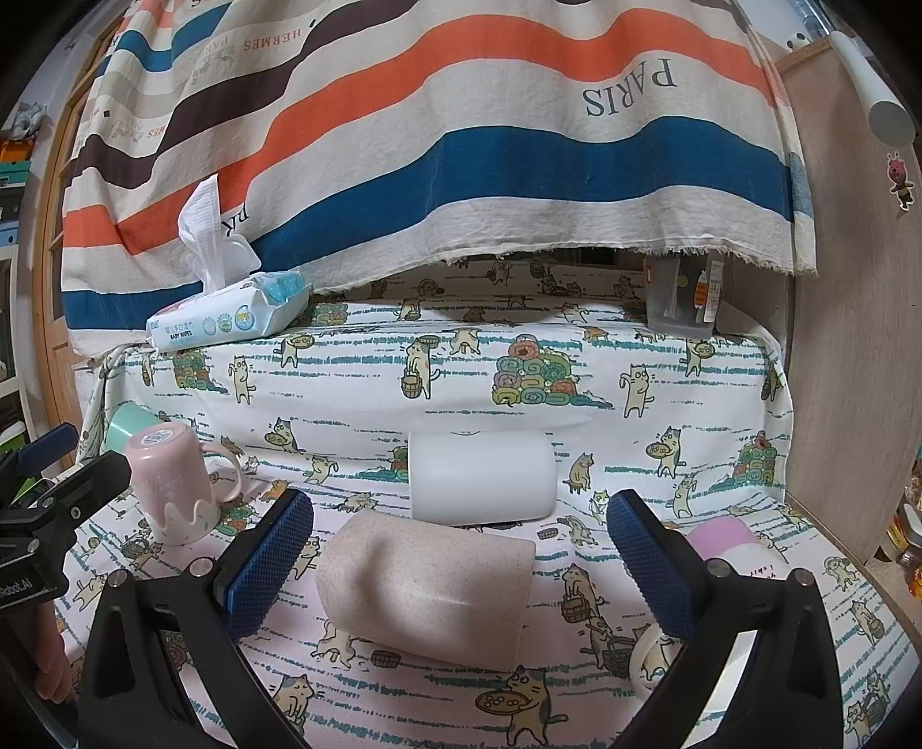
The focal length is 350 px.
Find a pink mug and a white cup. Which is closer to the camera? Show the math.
Pink mug: at (171, 482), depth: about 21.2 cm
White cup: at (484, 477), depth: about 25.1 cm
Depths: 21.2 < 25.1
Closer to the camera: pink mug
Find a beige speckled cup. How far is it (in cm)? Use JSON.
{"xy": [424, 589], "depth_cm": 14.2}
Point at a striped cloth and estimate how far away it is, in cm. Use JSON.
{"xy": [373, 139], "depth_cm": 29.0}
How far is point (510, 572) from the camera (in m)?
0.147
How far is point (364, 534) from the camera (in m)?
0.172
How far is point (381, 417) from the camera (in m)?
0.318
